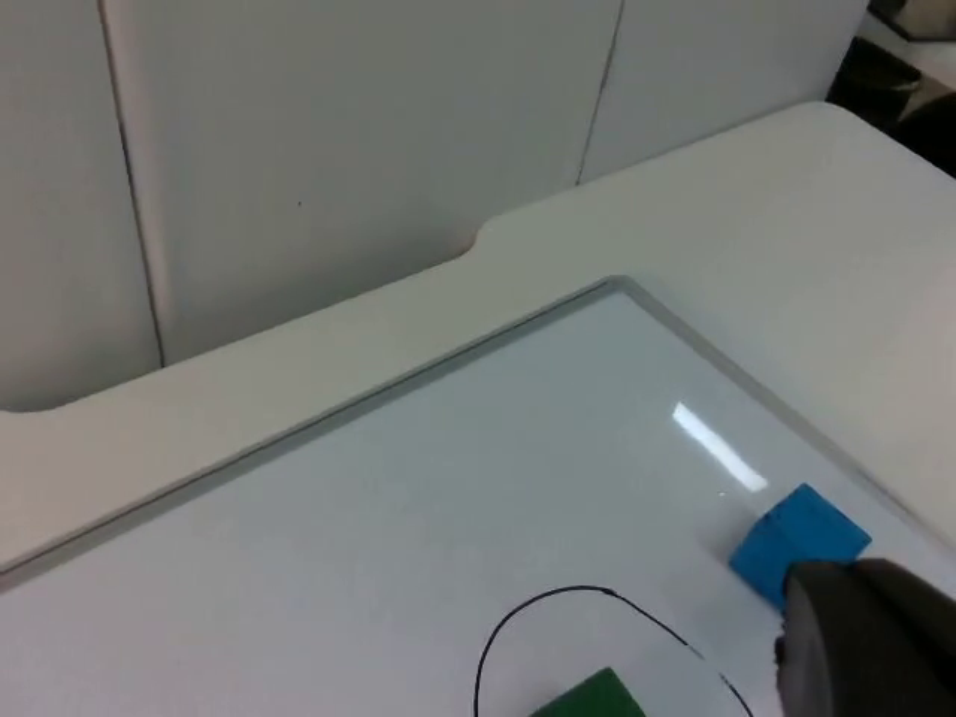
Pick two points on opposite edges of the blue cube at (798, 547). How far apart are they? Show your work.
True span ≈ 6.8 cm
Edge pixels: (755, 591), (837, 510)
Apparent span = sqrt((837 - 755)^2 + (591 - 510)^2) = 115 px
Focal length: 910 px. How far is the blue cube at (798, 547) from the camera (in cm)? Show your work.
Distance = focal length * true span / apparent span = 910 * 6.8 / 115 = 53.8 cm
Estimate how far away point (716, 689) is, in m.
0.507
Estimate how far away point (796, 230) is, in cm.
84.1
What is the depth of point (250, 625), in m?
0.495
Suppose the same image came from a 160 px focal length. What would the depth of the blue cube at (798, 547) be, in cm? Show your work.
Distance = focal length * true span / apparent span = 160 * 6.8 / 115 = 9.5 cm
